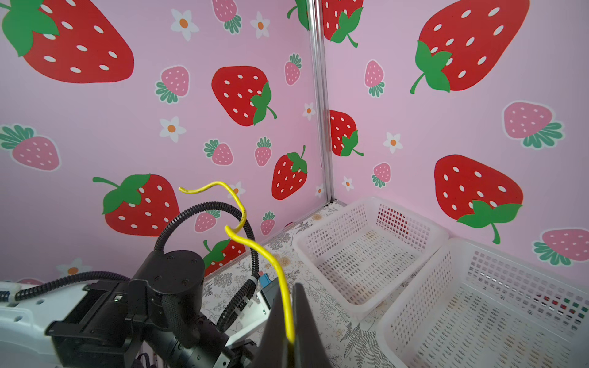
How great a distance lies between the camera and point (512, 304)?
1.428 ft

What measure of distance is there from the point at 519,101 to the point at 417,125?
0.637ft

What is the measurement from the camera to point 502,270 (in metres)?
0.437

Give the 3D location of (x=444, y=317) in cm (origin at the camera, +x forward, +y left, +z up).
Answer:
(45.1, -33.7, -28.5)

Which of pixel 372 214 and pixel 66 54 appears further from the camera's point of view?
pixel 372 214

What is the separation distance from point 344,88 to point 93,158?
73.2 cm

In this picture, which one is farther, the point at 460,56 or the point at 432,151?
the point at 432,151

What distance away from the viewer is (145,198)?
0.559 metres

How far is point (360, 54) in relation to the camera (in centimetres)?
62.6

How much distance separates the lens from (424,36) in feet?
1.586

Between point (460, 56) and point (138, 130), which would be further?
point (138, 130)

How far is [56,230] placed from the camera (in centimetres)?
47.5

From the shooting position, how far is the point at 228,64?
58.8 centimetres

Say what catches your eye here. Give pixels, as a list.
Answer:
- yellow cable (282, 279)

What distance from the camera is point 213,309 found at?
56.8 centimetres

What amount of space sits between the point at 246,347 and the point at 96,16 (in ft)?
2.095

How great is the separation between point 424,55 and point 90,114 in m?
0.782

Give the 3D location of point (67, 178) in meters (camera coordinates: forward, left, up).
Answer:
(0.463, 0.504, 0.000)
